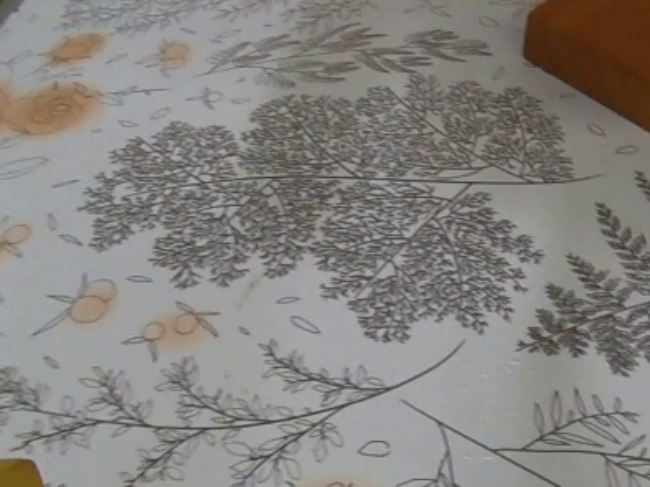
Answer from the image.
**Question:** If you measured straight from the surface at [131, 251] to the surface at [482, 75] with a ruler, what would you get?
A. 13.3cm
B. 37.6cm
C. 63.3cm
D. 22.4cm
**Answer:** A

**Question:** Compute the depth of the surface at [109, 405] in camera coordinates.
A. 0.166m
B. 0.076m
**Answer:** A

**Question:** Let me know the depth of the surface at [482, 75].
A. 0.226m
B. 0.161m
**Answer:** A

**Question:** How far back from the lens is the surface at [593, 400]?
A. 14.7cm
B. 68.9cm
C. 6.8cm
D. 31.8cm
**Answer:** A

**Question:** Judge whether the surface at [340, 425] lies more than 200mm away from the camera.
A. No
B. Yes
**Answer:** A

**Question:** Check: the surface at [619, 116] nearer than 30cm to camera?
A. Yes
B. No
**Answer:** A

